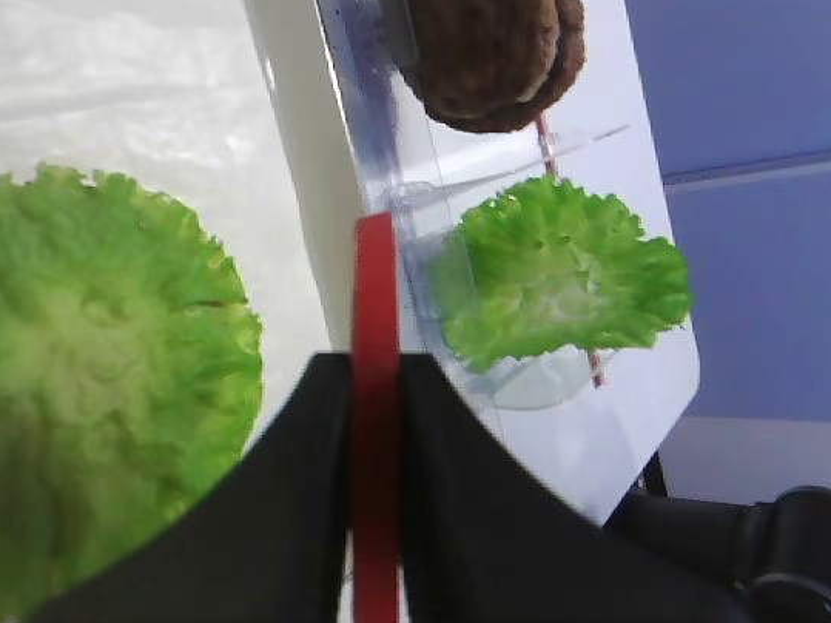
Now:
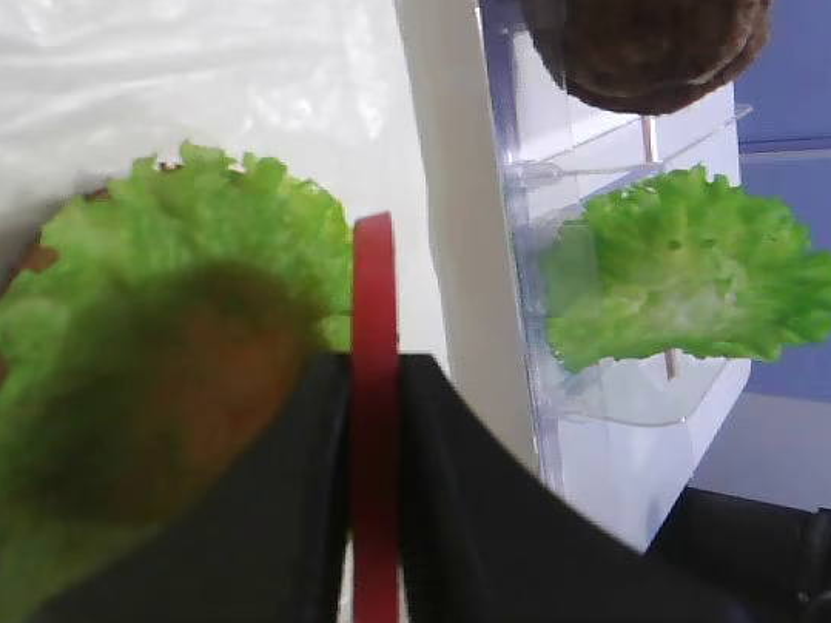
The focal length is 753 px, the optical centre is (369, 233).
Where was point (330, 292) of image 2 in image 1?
[189, 285]
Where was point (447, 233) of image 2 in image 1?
[324, 243]
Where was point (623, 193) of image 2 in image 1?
[491, 203]
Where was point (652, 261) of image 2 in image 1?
[523, 261]
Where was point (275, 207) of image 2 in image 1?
[129, 214]
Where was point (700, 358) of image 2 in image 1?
[590, 350]
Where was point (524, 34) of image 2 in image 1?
[397, 74]
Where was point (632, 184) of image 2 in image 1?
[497, 194]
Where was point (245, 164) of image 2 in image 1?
[96, 179]
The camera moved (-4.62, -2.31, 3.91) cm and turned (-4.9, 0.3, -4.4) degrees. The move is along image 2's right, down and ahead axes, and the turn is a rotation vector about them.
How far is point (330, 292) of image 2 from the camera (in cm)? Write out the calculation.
Match in image 1: (189, 285)
Lens distortion: small
Without the rotation = (189, 285) rotated by (4.9, -0.3, 4.4) degrees = (184, 207)
Parallax in x = 184 - 330 = -146 px
Pixels from centre = 184 - 369 = -185 px
Depth = (focal length * move right - pixels from centre * move ahead) / parallax = (753 * (-4.62) - (-185) * 3.91) / (-146) = (-3478.86 - (-723.35)) / (-146) = -2755.51 / (-146) = 18.9 cm
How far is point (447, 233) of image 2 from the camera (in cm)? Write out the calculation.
Match in image 1: (324, 243)
Lens distortion: small
Without the rotation = (324, 243) rotated by (4.9, -0.3, 4.4) degrees = (322, 175)
Parallax in x = 322 - 447 = -125 px
Pixels from centre = 322 - 369 = -47 px
Depth = (focal length * move right - pixels from centre * move ahead) / parallax = (753 * (-4.62) - (-47) * 3.91) / (-125) = (-3478.86 - (-183.77)) / (-125) = -3295.09 / (-125) = 26.4 cm
